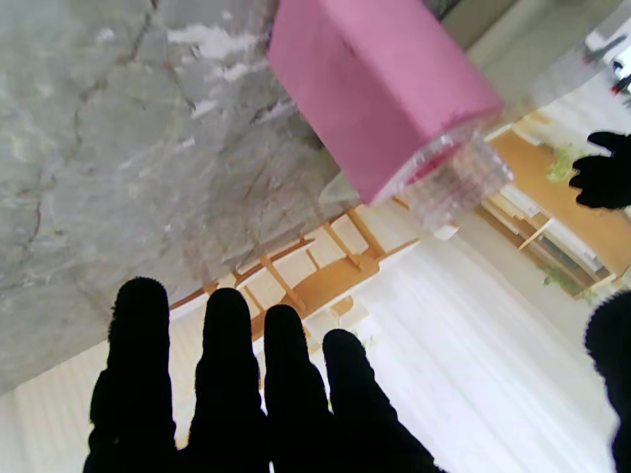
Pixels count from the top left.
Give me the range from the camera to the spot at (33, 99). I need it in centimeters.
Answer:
About 15.0 cm from the camera.
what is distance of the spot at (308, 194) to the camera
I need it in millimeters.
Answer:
Roughly 452 mm from the viewpoint.
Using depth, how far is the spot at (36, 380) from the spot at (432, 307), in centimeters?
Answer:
Best guess: 56.4 cm.
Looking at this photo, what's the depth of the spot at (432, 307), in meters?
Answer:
Roughly 0.551 m.
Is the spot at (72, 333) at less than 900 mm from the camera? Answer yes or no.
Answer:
yes
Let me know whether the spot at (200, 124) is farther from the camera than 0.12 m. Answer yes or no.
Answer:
yes
